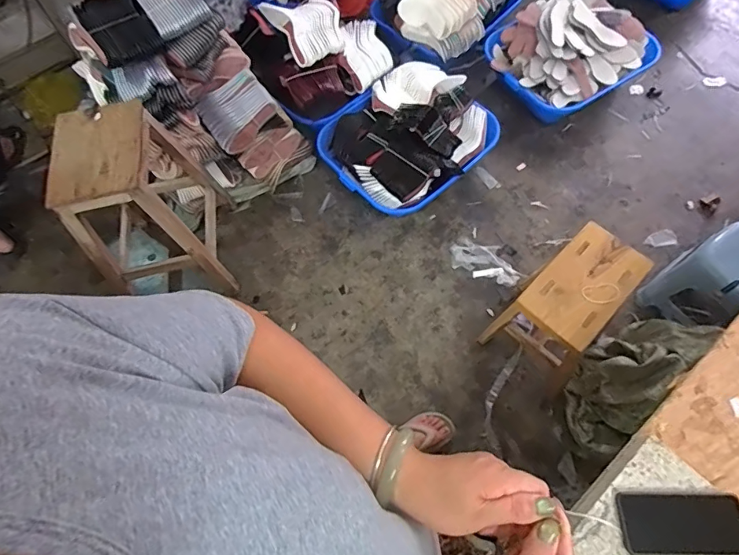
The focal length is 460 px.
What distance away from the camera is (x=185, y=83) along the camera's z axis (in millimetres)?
1558

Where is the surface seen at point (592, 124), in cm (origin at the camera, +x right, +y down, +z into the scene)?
(95.4, -65.4, 195.9)

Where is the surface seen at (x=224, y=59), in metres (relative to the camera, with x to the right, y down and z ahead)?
(-0.491, -0.739, 1.555)

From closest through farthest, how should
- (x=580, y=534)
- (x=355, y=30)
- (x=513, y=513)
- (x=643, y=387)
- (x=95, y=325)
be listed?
1. (x=95, y=325)
2. (x=513, y=513)
3. (x=580, y=534)
4. (x=643, y=387)
5. (x=355, y=30)

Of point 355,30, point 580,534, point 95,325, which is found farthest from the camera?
point 355,30

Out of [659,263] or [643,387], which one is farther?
[659,263]

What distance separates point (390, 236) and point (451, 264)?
0.848 ft

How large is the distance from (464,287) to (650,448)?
39.53 inches

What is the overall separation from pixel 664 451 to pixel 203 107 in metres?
1.601

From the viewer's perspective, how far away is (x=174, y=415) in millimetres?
230

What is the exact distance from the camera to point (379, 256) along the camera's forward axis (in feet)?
5.644

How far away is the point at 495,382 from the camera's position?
4.849ft

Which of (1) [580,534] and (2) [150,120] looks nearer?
(1) [580,534]

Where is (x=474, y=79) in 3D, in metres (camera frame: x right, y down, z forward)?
(0.467, -0.876, 2.033)

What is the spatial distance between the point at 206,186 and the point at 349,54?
0.750 metres

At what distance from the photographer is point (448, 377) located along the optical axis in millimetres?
1502

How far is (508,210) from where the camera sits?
69.18 inches

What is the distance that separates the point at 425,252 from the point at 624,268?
719 mm

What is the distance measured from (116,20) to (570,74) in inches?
63.13

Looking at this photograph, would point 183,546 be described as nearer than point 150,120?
Yes

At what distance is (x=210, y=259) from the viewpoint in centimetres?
149.7

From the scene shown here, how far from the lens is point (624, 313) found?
157.2cm

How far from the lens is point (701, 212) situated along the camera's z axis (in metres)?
1.709
